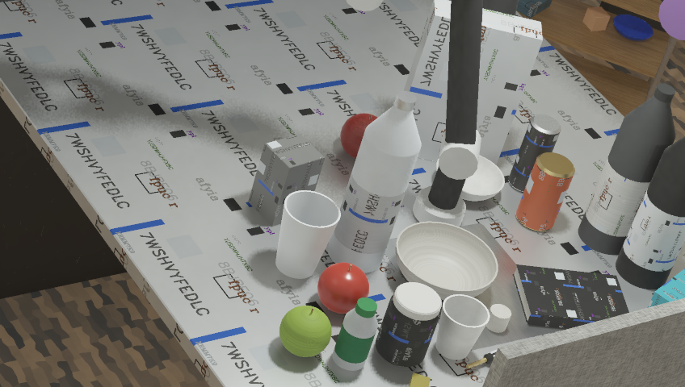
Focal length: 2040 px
Query: How far back from the lens is the can near (533, 147), in cm?
Result: 339
Query: What's the distance from my viewpoint to pixel (417, 276), in cm?
Result: 311
Query: How far is the box near (283, 175) from pixel (540, 211), in cm?
Result: 46
Query: Work out how far the cup near (460, 326) is from the camera's viewpoint. Report lengths in cm.
Result: 301
Query: Taking 200 cm as the threshold, is the box near (283, 175) beyond it from the camera?
Result: yes
Query: What's the distance to the bottle near (628, 172) from the camera position, in cm?
Result: 327
Query: How far away does pixel (540, 211) sit from the point where this was shot, in cm?
Result: 334
Query: At what distance from the camera does pixel (555, 160) appear, in cm?
Result: 333
